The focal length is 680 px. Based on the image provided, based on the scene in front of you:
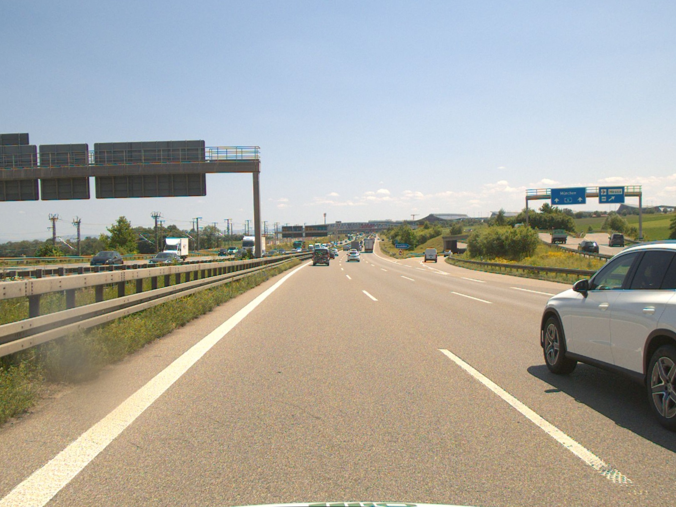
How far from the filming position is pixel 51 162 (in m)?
53.9

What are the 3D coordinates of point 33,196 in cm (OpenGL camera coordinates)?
(-2480, 441, -5509)

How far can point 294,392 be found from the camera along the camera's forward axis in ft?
25.0

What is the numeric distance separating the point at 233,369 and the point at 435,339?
4725 mm

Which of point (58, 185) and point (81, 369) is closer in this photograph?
point (81, 369)

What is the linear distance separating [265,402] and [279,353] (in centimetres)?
336

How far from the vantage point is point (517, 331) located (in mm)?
14172

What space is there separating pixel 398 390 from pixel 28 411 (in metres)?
3.89

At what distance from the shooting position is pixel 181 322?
13542 millimetres

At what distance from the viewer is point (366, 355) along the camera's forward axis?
10.6 metres

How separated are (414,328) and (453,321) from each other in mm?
2016

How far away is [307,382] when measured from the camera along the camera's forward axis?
8196 mm

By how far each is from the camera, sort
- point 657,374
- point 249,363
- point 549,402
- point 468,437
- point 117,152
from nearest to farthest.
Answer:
point 468,437 → point 657,374 → point 549,402 → point 249,363 → point 117,152

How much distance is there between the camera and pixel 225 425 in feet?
19.9

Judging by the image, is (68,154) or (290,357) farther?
(68,154)

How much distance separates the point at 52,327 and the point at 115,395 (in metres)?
1.54

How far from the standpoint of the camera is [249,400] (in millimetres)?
7228

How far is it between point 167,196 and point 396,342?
1803 inches

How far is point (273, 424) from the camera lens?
20.2 ft

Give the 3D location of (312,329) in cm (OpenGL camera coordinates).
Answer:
(-53, -150, -1408)

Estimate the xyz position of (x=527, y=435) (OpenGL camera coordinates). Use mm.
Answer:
(1654, -1515, -5979)

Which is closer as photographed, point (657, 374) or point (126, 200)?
point (657, 374)

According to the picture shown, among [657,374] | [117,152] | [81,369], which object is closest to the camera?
[657,374]
